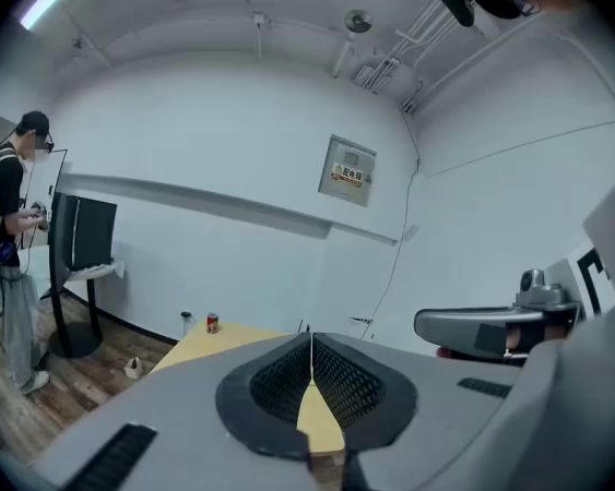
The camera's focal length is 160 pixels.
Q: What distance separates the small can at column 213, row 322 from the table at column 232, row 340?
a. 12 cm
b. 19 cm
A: a
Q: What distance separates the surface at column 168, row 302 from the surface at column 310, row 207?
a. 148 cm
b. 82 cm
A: a
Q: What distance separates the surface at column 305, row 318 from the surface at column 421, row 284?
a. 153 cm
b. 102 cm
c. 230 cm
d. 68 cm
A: b
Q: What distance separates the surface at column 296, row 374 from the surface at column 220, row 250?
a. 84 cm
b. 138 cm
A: b
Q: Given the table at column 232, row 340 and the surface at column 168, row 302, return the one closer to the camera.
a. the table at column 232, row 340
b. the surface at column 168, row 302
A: a
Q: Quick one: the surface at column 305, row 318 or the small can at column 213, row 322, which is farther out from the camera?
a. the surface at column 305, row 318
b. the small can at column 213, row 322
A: a
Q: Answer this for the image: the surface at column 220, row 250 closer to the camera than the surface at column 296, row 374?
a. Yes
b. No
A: b
